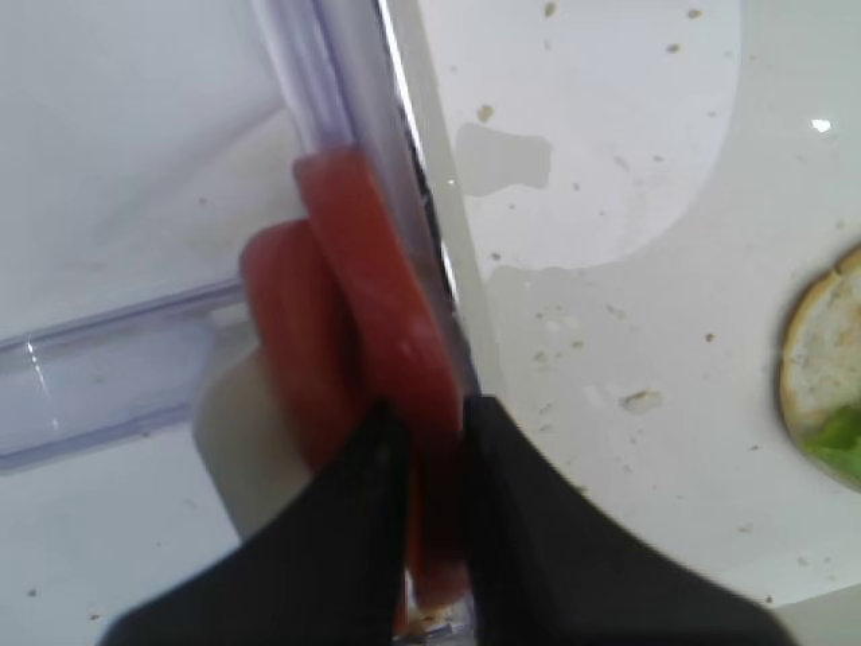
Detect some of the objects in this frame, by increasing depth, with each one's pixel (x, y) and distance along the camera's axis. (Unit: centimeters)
clear plastic tray: [144, 146]; 14.5 cm
white plate: [651, 189]; 16.2 cm
round cracker: [819, 374]; 17.9 cm

